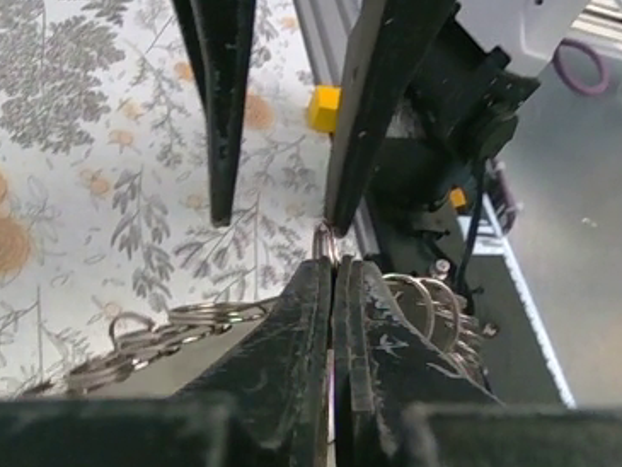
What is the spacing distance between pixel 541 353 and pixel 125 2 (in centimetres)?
41.7

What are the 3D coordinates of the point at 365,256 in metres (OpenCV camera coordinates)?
(0.039, 0.015, 0.511)

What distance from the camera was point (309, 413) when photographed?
0.07 meters

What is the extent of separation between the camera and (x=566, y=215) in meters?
0.63

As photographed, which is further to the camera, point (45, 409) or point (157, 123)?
point (157, 123)

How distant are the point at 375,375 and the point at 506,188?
1.792ft

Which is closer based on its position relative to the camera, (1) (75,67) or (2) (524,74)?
(2) (524,74)

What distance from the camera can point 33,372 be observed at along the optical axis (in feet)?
1.25

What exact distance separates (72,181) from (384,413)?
1.382ft

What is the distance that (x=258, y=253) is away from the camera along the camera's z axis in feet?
1.57

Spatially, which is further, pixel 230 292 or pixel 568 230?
pixel 568 230

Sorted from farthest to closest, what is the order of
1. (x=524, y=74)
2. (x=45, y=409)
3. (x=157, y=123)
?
(x=157, y=123), (x=524, y=74), (x=45, y=409)

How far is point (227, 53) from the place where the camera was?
154 millimetres

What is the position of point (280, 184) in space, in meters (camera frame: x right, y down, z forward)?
(-0.021, -0.035, 0.526)

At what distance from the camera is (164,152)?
0.50m

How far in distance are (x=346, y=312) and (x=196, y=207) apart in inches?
15.13

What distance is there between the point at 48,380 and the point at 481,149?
286 millimetres

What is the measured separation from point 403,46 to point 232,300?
31.2 cm

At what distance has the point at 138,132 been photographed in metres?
0.51

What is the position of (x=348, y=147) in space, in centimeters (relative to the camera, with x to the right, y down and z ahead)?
(0.9, -2.0, 16.8)

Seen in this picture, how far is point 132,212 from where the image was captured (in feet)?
1.52

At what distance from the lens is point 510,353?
50.1cm

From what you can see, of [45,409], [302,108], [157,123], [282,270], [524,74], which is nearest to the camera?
[45,409]
